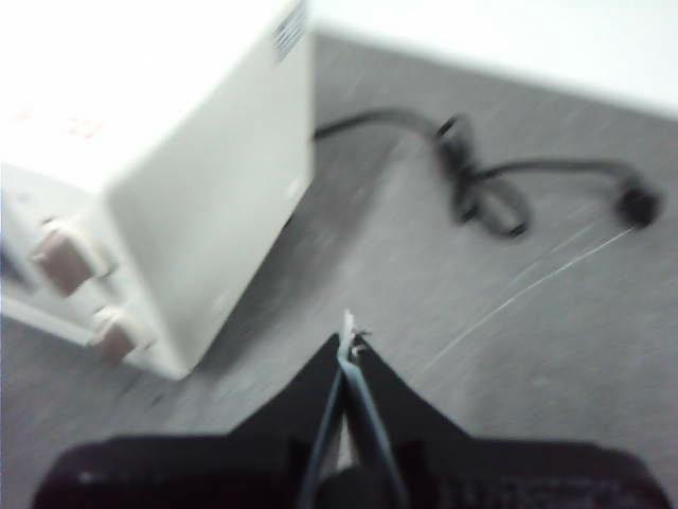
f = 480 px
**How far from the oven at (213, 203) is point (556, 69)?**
Estimated: 20.1 inches.

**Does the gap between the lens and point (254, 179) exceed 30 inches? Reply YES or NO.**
NO.

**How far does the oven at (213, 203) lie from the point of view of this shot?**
About 11.0 inches from the camera.

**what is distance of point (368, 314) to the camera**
Roughly 15.6 inches from the viewpoint.

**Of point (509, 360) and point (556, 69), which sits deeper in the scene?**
point (556, 69)

